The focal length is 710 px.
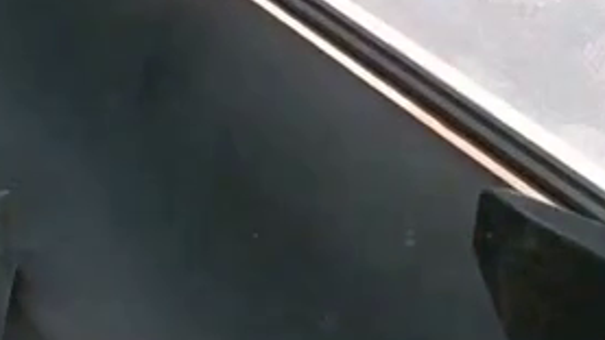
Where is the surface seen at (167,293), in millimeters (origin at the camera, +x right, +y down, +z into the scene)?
(-96, 86, 496)

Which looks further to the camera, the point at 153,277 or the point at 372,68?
the point at 372,68

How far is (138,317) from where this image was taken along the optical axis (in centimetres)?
48.8

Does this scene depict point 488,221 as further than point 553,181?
No

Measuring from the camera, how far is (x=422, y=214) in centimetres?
52.3

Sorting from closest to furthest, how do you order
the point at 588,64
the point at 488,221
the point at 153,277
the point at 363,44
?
the point at 488,221, the point at 153,277, the point at 363,44, the point at 588,64

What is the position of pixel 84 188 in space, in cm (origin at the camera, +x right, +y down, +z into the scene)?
(-16.9, 1.5, 53.4)

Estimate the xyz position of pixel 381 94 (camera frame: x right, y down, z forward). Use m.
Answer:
(0.059, -0.060, 0.570)

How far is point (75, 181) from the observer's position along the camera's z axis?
0.536 m

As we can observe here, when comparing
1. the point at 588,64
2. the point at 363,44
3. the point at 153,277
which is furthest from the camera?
the point at 588,64

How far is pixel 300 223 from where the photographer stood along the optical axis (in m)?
0.520

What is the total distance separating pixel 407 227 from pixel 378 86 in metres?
0.119

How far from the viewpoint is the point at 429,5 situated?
1.694m

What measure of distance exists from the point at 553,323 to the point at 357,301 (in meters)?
0.404

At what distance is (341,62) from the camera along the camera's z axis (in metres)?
0.584

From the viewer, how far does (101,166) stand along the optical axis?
54.2 cm

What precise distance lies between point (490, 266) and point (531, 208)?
0.039 feet

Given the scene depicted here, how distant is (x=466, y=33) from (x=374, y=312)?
50.02 inches

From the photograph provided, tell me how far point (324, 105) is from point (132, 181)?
16.1 centimetres

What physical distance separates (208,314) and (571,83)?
129.1 cm

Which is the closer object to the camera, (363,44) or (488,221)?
(488,221)

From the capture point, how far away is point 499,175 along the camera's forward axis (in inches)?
21.12

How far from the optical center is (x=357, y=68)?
0.580m
